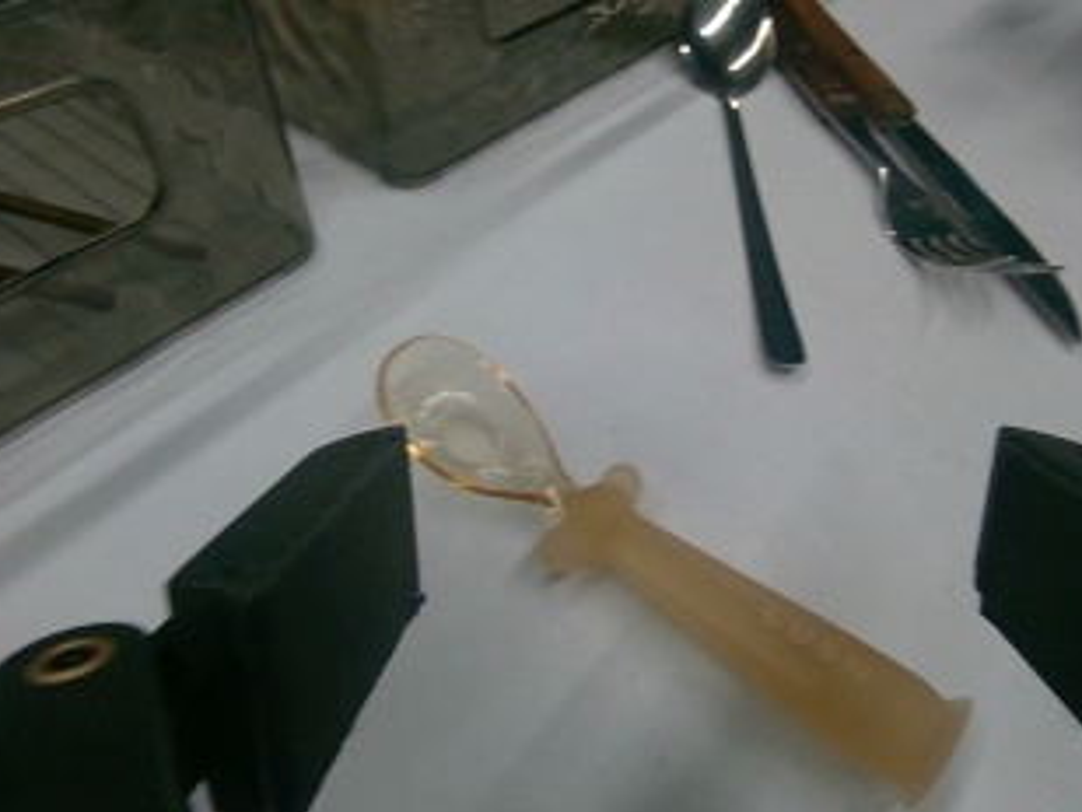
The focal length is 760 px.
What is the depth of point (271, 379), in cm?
17.7
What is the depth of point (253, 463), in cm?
16.2
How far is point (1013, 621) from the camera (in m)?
0.089
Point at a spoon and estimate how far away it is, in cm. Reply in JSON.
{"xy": [838, 687], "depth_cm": 12.3}
